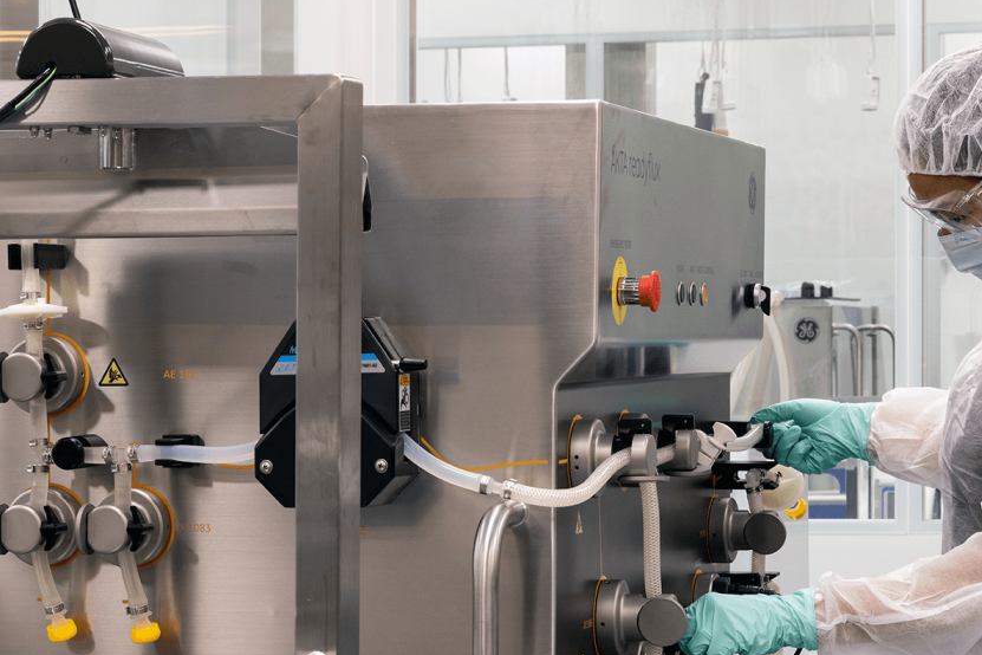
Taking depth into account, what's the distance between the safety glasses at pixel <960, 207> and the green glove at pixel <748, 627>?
0.59 meters.

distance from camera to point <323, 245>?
1.63 meters.

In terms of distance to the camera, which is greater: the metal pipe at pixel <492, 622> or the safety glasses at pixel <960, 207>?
The safety glasses.

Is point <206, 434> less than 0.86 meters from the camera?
No.

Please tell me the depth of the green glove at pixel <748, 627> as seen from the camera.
2.08 meters.

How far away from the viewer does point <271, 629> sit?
1.89 meters.

